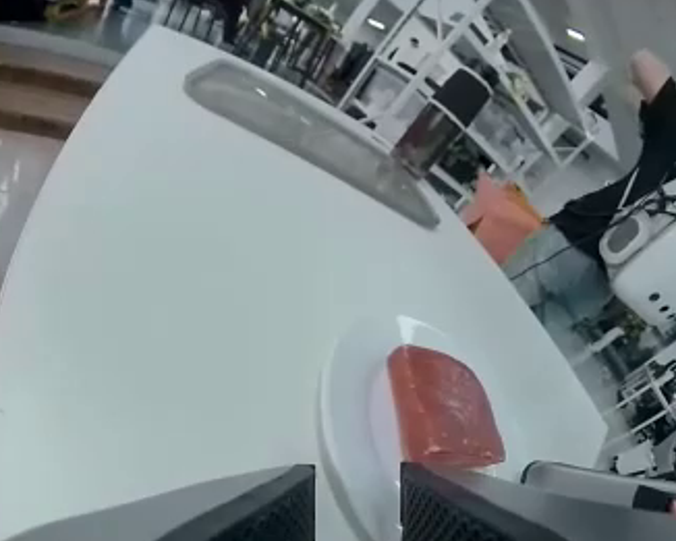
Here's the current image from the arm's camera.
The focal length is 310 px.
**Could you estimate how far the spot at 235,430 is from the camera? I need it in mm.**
98 millimetres.

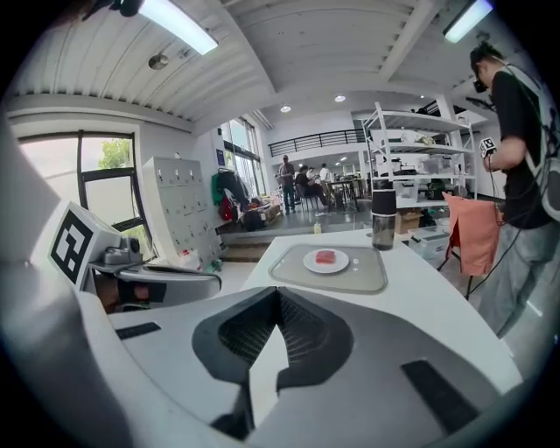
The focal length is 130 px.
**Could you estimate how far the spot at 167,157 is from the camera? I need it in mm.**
1447 millimetres.

